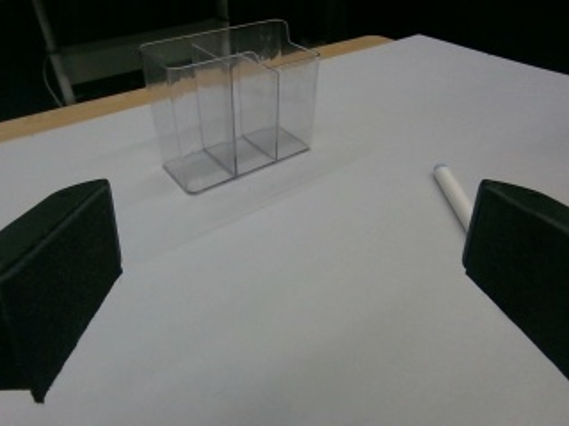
From this vantage point, how far off is the organizer? In centimetres, please.
27 centimetres.
To pick up the organizer, how wide is it across? In centimetres, please.
13 centimetres.
